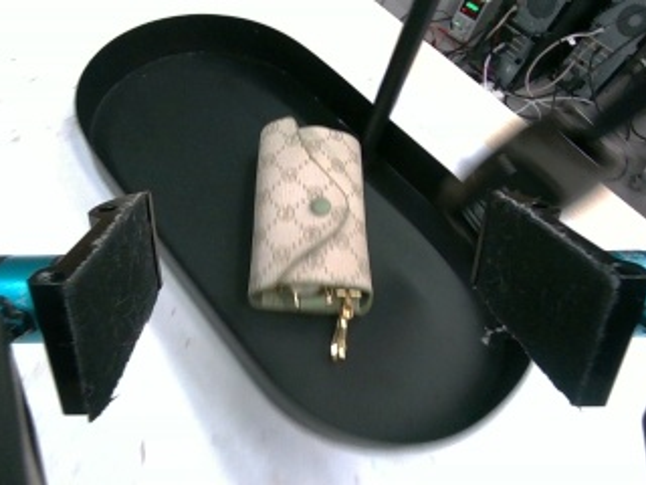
Question: Need to know if pixel (457, 407) is further from the camera than pixel (128, 154).
Answer: no

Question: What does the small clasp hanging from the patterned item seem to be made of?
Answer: Gold-coloured metal

Question: What distance is there between pixel (352, 142) and pixel (457, 407)? Round it.
Answer: 0.15 metres

Question: Give the depth of the black oval tray located at (158, 122) relative to the camera. Round it.
Answer: 0.27 metres

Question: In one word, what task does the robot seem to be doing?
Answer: Grasping

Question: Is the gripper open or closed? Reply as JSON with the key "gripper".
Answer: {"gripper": "open"}

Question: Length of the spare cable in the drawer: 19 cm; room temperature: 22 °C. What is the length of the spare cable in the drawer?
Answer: 19 cm

Question: What's the spatial distance between pixel (422, 352) and the black oval tray located at (158, 122)? Round it.
Answer: 0.21 metres

